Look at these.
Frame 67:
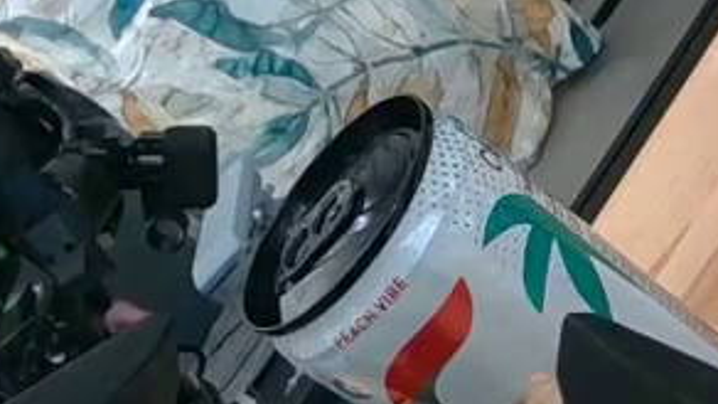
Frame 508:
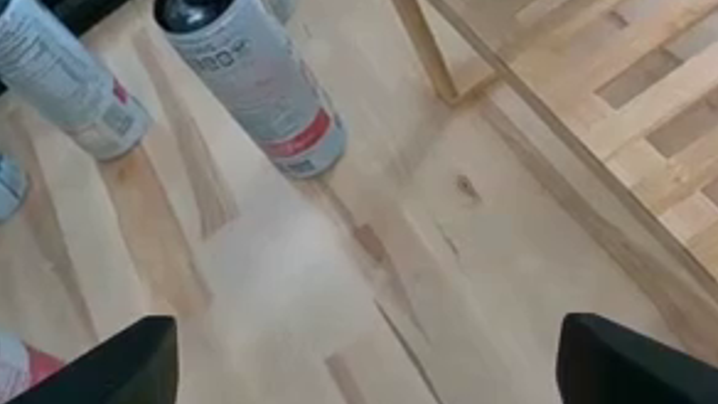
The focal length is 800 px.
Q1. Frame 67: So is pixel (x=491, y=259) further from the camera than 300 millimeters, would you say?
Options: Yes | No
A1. No

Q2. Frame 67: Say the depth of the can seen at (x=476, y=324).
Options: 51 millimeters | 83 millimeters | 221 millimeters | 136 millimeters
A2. 136 millimeters

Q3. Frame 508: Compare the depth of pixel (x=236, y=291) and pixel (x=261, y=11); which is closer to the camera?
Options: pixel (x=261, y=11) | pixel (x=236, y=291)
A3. pixel (x=261, y=11)

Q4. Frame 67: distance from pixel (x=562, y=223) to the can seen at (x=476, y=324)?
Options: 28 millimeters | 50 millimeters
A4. 28 millimeters

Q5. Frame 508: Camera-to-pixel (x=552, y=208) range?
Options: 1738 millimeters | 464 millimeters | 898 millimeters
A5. 464 millimeters

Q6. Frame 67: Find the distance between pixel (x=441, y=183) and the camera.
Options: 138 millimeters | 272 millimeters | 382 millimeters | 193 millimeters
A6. 138 millimeters

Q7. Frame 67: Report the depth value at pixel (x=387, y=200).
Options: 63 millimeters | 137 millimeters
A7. 137 millimeters

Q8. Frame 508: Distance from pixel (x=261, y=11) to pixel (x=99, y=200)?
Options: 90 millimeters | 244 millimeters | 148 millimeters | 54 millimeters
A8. 244 millimeters

